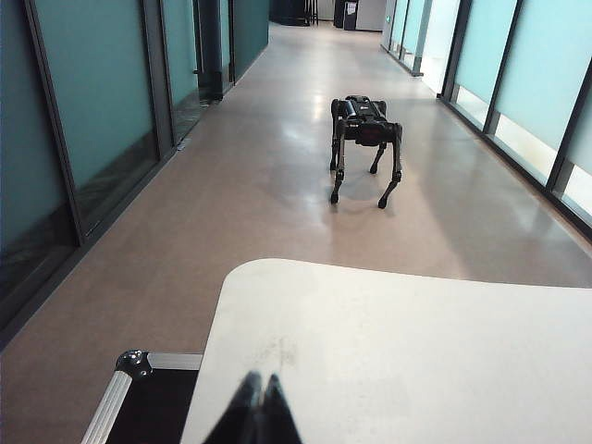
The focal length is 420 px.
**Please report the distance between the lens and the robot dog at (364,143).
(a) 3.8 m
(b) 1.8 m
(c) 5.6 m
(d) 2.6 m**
(b)

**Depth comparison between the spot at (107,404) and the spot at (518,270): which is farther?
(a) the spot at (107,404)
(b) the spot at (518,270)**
(b)

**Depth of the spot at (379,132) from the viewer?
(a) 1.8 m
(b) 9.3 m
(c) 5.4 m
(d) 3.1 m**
(a)

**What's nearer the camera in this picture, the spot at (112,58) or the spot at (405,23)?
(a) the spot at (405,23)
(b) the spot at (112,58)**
(b)

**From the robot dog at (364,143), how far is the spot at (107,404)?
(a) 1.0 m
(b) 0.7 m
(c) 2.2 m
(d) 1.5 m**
(d)

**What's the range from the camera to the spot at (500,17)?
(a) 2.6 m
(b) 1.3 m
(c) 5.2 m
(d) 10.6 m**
(a)

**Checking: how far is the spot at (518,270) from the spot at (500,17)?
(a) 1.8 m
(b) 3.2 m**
(a)

